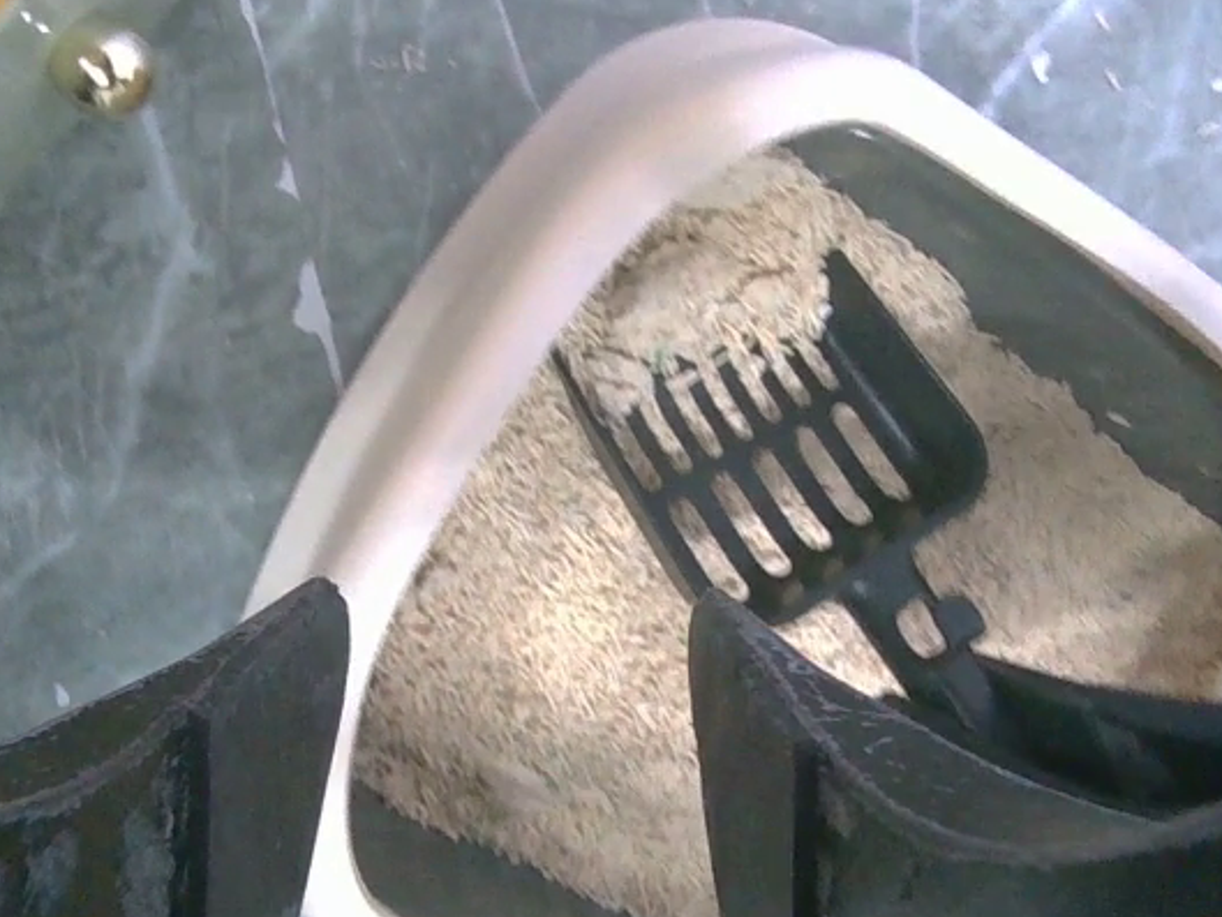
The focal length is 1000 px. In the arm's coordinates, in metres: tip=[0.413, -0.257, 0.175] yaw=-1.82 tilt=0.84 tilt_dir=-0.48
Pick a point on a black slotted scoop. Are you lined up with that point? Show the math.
Black slotted scoop: at (698, 458)
Spot straight below the gripper: (449, 539)
Offset right in the image ≈ 0.086 m
Offset up in the image ≈ 0.014 m
Image right, in the arm's axes = (cos(yaw), sin(yaw)) = (cos(-1.82), sin(-1.82)) = (-0.247, -0.969)
Image up, in the arm's axes = (-sin(yaw), cos(yaw)) = (0.969, -0.247)
Move = offset right * image right + offset up * image up = 0.086 * (-0.247, -0.969) + 0.014 * (0.969, -0.247) = (-0.008, -0.087) m
Goal = tip + move = (0.413, -0.257) + (-0.008, -0.087) = (0.405, -0.344) m
Distance to move = sqrt((-0.008)^2 + (-0.087)^2) = 0.087 m
Lined up (within 0.02 m)? 0.087 >= 0.02, so no
